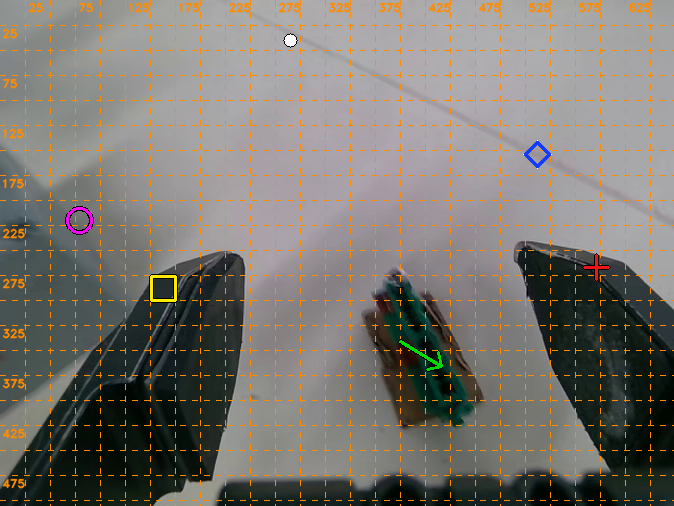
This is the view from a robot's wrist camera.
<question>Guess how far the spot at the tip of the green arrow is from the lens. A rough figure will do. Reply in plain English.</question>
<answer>I'd estimate 0.13 m.</answer>
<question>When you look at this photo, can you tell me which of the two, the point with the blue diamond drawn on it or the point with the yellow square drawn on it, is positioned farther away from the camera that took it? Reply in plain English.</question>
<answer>Probably the point with the blue diamond drawn on it.</answer>
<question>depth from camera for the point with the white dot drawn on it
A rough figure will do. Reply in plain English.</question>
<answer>The camera is 0.26 m from the point with the white dot drawn on it.</answer>
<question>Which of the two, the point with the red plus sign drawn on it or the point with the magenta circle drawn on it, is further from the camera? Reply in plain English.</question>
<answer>Looks like the point with the magenta circle drawn on it.</answer>
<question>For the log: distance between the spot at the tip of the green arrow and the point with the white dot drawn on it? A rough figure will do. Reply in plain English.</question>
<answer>It comes to 0.23 m.</answer>
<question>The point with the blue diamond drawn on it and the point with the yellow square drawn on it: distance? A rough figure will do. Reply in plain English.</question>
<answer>That's roughly 0.18 m.</answer>
